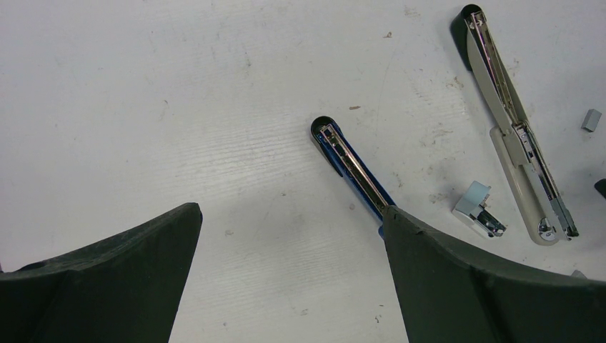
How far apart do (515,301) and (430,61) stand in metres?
0.353

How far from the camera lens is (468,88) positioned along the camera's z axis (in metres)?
0.358

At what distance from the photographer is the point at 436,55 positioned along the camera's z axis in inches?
13.97

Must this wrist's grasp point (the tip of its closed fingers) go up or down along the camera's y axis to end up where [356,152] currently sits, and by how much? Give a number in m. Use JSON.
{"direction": "up", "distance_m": 0.042}

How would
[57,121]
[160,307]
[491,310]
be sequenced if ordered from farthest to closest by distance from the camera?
[57,121] → [160,307] → [491,310]

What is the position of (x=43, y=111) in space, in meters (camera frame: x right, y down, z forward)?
(-0.266, -0.065, 0.315)

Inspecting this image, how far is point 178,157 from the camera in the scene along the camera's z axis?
0.327 m

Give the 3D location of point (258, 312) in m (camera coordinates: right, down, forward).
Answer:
(-0.047, 0.149, 0.335)

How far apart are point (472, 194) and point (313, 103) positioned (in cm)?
18.4

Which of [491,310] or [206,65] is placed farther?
[206,65]

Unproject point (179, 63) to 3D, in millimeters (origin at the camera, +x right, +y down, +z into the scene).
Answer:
(-130, -119, 328)

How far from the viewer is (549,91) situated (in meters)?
0.368

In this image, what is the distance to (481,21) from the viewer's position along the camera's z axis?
0.328 meters

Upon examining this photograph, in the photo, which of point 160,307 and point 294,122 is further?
point 294,122

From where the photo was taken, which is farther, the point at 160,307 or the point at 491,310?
the point at 160,307

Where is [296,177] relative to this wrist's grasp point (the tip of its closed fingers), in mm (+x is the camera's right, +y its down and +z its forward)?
(0, -14, 190)

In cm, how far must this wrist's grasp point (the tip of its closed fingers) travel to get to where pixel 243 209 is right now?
19.4

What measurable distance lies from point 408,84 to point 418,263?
0.964 ft

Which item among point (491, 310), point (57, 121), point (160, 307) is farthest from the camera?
point (57, 121)

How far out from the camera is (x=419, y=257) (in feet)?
0.337

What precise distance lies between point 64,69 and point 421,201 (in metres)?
0.410

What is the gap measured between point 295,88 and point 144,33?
17.0cm

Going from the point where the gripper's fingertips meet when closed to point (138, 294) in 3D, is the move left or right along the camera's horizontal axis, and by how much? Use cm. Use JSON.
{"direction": "left", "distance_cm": 4.4}

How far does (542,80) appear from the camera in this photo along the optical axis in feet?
1.205

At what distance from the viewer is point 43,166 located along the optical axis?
0.315 metres

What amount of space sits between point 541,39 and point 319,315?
0.417 meters

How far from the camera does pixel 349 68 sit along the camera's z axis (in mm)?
345
